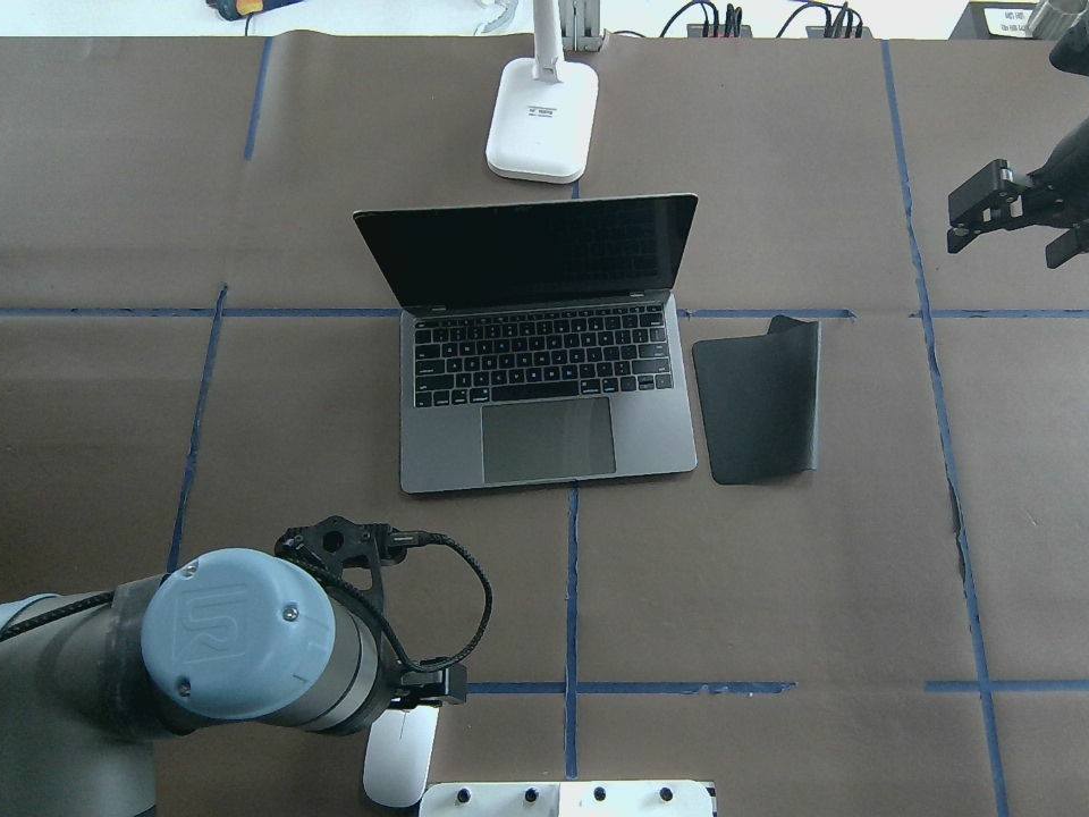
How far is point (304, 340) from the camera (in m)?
0.887
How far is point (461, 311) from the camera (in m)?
0.892
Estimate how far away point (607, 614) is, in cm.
78.4
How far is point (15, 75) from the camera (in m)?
1.016
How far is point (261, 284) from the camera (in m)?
0.904
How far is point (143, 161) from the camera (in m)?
0.969
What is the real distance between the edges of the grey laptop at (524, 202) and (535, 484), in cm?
33.6
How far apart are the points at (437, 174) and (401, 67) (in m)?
0.174
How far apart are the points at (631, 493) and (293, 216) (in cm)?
51.6
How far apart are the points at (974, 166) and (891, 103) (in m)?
0.131
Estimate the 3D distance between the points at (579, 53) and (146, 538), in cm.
75.7
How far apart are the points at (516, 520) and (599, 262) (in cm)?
30.5
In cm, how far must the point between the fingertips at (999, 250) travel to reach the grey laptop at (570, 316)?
43.0
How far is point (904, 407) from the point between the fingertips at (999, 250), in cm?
21.7
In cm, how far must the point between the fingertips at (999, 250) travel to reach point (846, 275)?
23.5
